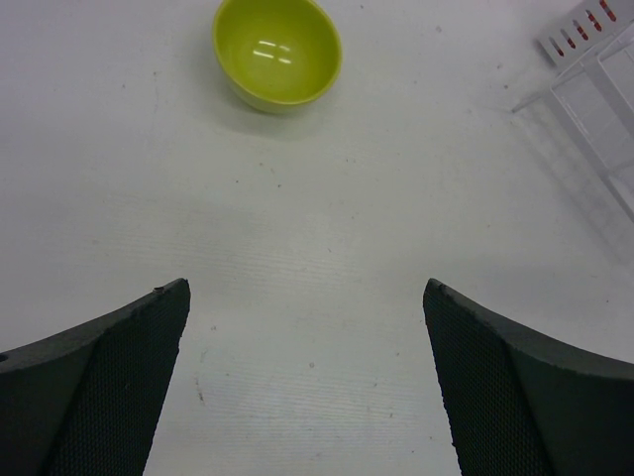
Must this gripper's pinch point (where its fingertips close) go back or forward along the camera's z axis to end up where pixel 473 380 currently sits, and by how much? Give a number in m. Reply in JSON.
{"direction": "back", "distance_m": 0.047}

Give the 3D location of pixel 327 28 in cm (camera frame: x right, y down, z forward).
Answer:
(0.4, -18.9, 34.1)

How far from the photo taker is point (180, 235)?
32.9 centimetres

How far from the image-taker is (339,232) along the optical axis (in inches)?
14.67

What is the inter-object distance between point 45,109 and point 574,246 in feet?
1.841

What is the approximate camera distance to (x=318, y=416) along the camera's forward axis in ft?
1.111

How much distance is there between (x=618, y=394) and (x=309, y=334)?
1.008 ft

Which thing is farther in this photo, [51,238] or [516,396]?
[51,238]

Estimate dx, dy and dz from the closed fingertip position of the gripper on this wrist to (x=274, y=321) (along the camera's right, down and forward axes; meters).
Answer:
(-0.035, 0.047, 0.193)

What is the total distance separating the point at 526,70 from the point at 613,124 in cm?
14.7

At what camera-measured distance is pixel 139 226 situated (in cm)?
32.0

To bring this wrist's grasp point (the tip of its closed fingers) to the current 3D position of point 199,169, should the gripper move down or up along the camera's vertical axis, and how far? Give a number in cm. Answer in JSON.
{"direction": "up", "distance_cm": 8.8}

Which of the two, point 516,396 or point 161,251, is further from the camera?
point 161,251

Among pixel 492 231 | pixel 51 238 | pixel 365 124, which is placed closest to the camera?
pixel 51 238

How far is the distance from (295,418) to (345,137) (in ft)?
0.883

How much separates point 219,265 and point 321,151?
14.8cm

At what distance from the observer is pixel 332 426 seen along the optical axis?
341 mm

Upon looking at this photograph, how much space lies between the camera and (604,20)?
422 millimetres

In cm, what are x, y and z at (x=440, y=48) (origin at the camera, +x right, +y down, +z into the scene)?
(13.7, -22.6, 44.8)

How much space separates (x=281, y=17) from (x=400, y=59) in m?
0.148

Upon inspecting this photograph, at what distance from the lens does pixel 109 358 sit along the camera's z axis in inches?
3.69

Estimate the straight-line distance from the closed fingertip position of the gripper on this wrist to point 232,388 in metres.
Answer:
0.211

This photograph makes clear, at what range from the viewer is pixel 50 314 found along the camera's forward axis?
11.49 inches

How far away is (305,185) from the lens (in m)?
0.370

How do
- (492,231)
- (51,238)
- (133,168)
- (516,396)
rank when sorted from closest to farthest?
(516,396) → (51,238) → (133,168) → (492,231)

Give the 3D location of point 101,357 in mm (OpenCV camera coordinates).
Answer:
(-52, 27, 90)

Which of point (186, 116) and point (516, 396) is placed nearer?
point (516, 396)
